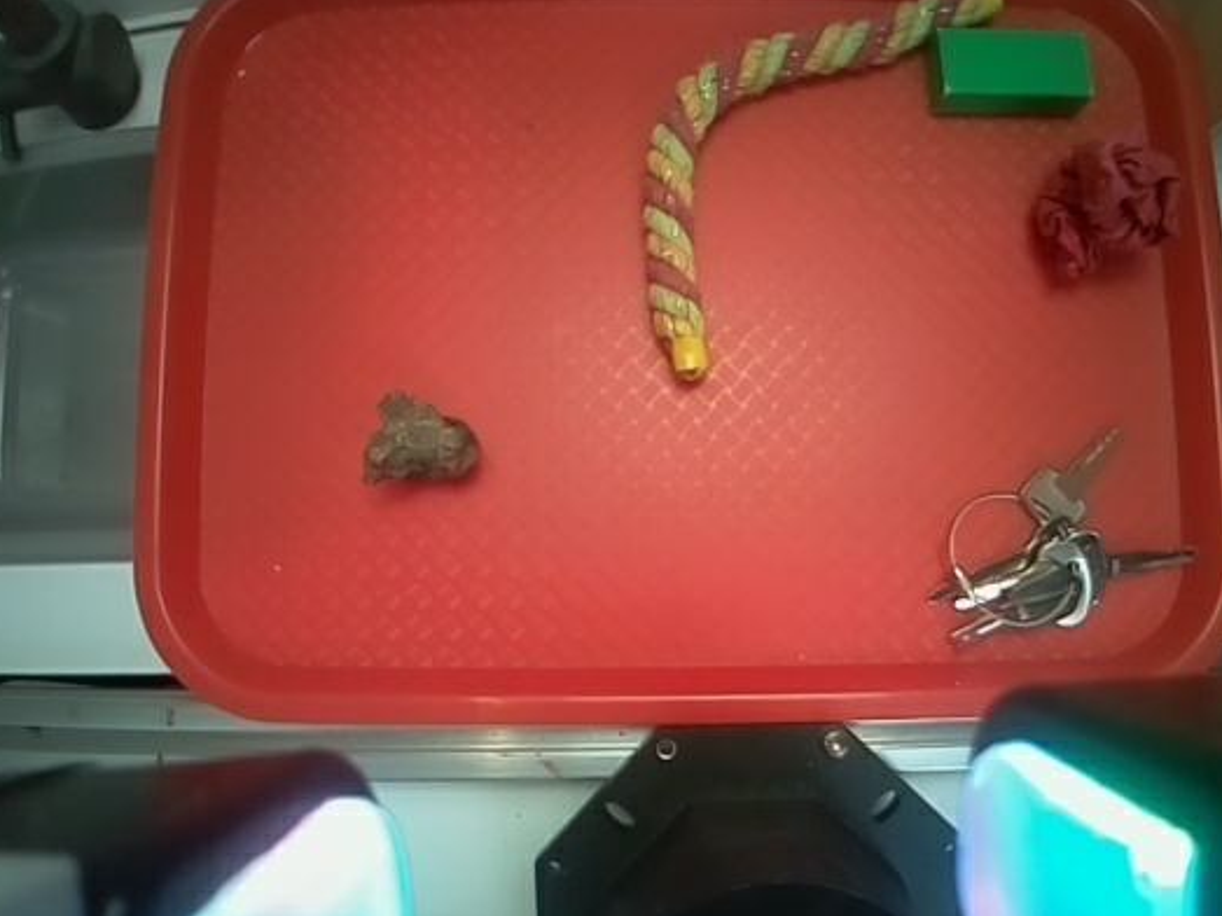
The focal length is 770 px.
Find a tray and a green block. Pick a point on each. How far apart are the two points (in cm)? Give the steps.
Tray: at (407, 237), depth ~ 29.0 cm
Green block: at (1008, 71), depth ~ 28.9 cm
Difference in the image plane ~ 24.1 cm
Depth difference = 29.0 - 28.9 = 0.1 cm
Total distance = sqrt(difference in the image plane**2 + depth difference**2) = sqrt(24.1**2 + 0.1**2) = 24.1 cm
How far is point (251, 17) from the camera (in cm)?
28.7
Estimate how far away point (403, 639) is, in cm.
28.3
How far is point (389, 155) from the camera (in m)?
0.292
